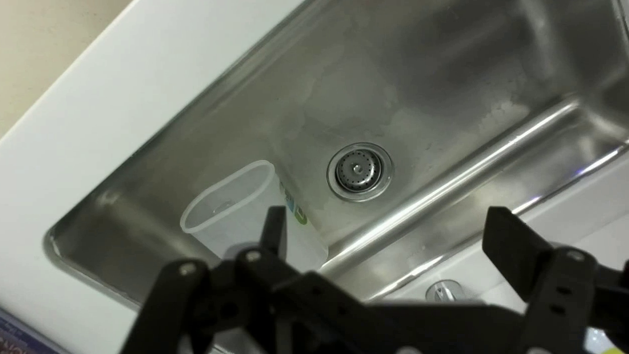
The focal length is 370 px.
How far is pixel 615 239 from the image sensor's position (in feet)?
1.732

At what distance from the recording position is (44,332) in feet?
1.722

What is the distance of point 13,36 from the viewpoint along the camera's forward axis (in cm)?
122.3

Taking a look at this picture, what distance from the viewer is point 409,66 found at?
57.3 centimetres

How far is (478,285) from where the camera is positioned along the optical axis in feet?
1.947

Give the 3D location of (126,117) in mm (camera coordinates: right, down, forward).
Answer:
(-196, -62, 384)

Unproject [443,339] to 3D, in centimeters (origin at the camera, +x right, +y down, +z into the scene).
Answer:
(2.9, 3.7, 8.4)

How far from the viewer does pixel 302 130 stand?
59.6 cm

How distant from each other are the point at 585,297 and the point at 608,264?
566mm

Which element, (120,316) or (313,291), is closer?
(313,291)

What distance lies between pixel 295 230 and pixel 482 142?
35.9 cm

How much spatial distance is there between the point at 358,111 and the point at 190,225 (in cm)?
31.5

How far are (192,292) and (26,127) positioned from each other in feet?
1.290

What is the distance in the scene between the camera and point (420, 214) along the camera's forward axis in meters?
0.632

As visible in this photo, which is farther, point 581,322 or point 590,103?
point 590,103

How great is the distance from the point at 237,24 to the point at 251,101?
213mm

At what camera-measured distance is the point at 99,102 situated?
14.70 inches

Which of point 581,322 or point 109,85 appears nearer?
point 581,322

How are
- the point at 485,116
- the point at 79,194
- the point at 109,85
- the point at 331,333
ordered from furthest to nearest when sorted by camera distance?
1. the point at 485,116
2. the point at 79,194
3. the point at 109,85
4. the point at 331,333

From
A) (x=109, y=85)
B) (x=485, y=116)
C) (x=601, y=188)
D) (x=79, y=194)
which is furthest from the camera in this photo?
(x=485, y=116)

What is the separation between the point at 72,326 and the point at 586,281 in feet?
2.064

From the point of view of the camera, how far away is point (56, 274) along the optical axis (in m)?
0.475

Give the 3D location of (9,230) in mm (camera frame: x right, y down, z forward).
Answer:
(-361, 63, 436)
